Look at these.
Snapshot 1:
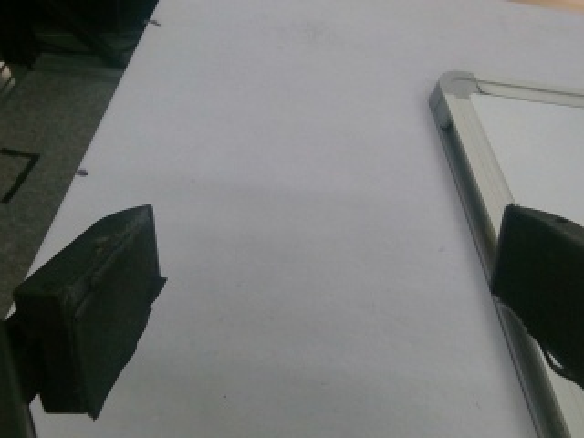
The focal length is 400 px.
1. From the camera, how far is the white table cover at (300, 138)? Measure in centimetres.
19.3 centimeters
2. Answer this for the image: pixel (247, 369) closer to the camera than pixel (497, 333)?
Yes
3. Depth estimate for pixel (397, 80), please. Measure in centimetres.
24.0 centimeters
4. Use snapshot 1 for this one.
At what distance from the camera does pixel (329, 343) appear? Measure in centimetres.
13.5 centimeters
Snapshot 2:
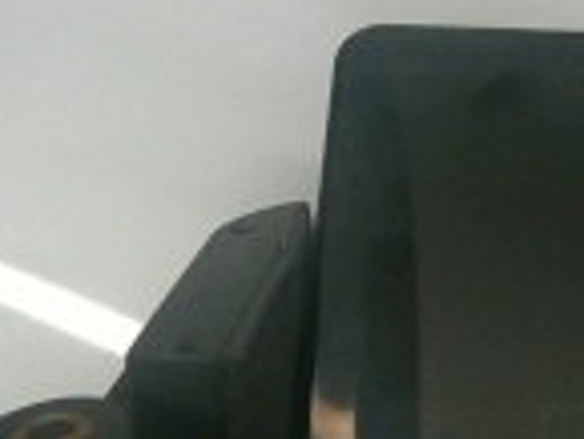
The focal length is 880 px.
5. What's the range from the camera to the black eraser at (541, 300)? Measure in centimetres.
8.1 centimeters
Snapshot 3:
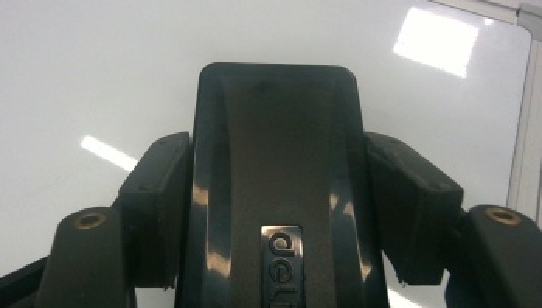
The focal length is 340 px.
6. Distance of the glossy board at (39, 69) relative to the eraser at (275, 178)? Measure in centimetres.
14.2 centimeters
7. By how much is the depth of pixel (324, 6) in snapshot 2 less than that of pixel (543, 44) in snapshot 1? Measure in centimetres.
15.9 centimeters
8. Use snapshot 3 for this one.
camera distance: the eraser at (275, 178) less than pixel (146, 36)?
Yes
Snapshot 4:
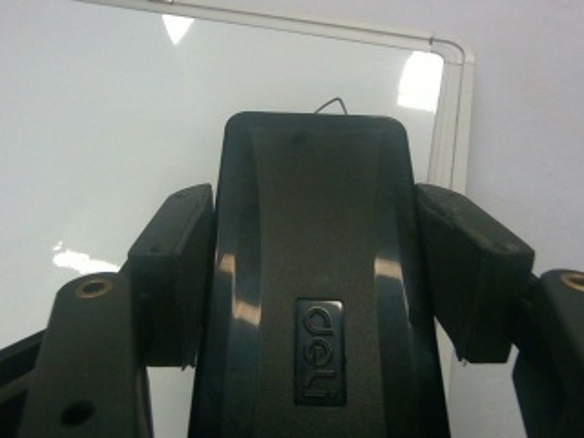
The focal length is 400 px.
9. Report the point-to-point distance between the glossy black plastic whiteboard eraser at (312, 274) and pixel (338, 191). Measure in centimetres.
2.1 centimeters
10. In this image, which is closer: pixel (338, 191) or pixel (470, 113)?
Pixel (338, 191)
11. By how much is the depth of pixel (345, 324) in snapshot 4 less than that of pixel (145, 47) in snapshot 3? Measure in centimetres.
9.1 centimeters
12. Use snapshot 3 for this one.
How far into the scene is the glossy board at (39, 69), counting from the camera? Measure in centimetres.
15.5 centimeters
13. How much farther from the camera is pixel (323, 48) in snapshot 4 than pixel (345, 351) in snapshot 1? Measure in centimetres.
10.1 centimeters
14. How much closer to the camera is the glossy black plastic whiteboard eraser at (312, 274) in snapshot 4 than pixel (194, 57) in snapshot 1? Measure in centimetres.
13.7 centimeters
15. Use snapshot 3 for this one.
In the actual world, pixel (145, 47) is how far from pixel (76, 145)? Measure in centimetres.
6.0 centimeters
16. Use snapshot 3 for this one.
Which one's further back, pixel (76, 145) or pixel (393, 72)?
Pixel (393, 72)
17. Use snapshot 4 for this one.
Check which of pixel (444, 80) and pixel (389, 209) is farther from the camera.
Pixel (444, 80)
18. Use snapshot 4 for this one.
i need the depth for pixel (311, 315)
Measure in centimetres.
7.5 centimeters
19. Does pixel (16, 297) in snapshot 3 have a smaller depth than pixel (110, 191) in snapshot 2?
Yes
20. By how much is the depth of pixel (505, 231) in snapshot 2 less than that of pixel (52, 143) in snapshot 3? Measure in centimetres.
5.2 centimeters
